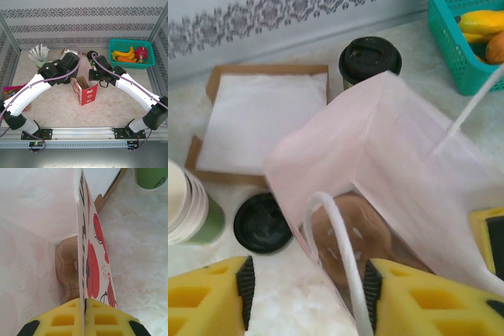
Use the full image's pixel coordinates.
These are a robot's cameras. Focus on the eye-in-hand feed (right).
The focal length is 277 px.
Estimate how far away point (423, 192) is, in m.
0.226
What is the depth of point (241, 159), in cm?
44.1
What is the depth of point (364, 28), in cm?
58.2
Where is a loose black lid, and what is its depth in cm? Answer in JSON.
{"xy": [263, 224], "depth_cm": 41.2}
